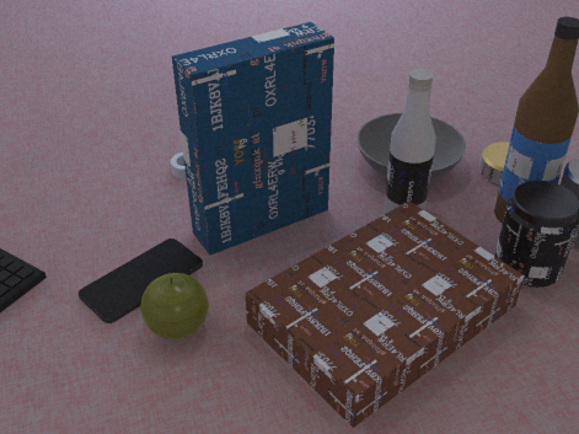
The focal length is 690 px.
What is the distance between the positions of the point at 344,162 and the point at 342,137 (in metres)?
0.078

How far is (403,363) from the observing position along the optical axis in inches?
29.18

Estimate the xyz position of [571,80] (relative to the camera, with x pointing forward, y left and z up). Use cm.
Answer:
(86.3, -35.5, 17.2)

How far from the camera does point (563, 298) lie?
0.887 m

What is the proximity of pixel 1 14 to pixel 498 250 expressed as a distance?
4.169ft

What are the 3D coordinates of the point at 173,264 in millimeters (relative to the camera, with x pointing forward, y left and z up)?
(927, 154, -64)

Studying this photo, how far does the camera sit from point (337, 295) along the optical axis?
2.682 feet

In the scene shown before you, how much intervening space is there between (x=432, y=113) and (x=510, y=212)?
0.419 m

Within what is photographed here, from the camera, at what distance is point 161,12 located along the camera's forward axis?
1.599 meters

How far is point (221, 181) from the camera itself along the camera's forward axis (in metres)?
0.889

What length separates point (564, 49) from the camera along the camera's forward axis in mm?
836

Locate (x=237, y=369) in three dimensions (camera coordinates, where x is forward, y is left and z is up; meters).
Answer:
(0.803, 0.060, -0.176)

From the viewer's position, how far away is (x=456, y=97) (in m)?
1.289

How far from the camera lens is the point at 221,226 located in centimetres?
93.4

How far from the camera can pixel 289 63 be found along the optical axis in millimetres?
840

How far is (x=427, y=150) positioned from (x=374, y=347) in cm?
29.4

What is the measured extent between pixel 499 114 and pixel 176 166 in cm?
58.7
